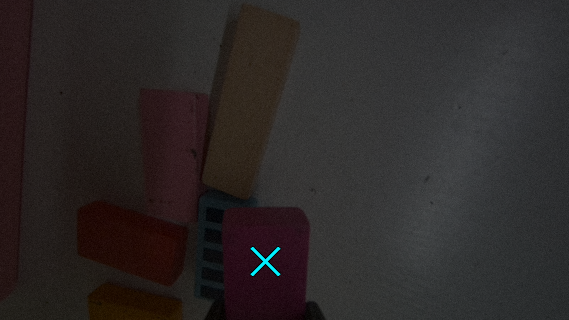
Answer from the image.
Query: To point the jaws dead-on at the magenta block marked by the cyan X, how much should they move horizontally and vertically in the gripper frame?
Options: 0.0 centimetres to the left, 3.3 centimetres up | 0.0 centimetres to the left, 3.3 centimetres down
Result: 0.0 centimetres to the left, 3.3 centimetres up
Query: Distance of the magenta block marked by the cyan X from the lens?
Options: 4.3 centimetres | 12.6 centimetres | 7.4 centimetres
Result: 7.4 centimetres
